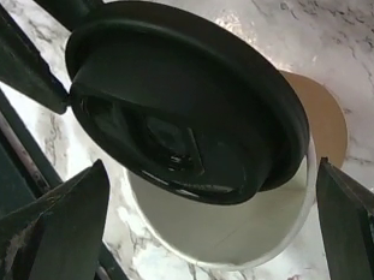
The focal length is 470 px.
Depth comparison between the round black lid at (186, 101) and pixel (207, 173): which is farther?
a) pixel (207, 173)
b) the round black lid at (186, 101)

a

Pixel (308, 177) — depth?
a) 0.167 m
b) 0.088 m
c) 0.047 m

a

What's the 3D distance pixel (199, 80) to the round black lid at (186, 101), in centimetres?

0.7 cm

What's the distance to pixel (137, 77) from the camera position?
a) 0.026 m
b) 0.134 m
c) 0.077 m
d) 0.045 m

b

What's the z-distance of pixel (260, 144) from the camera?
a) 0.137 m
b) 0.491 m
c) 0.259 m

a

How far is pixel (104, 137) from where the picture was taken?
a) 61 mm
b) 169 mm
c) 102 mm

b

